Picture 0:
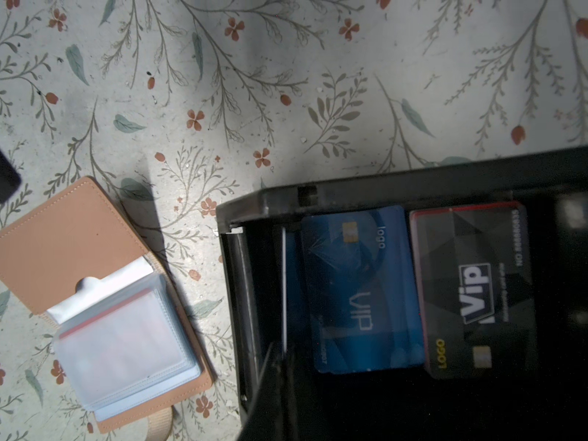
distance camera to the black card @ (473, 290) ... 13.5 cm
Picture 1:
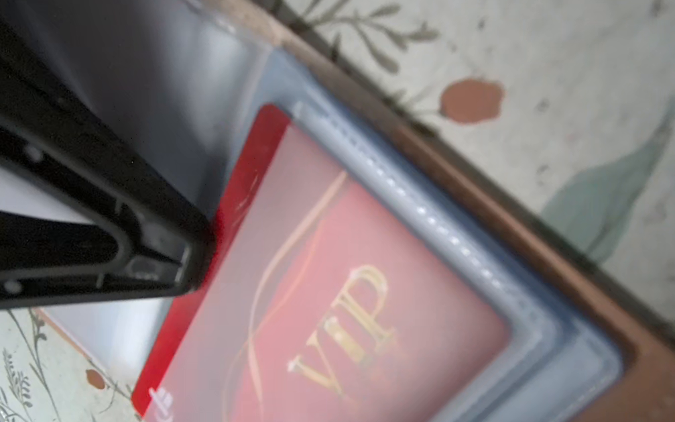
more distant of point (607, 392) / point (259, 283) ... Point (259, 283)
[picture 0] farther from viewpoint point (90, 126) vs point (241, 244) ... Point (90, 126)
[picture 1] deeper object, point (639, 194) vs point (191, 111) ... Point (191, 111)
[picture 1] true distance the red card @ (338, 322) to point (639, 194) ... 4.9 cm
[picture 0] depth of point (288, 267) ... 15.8 cm
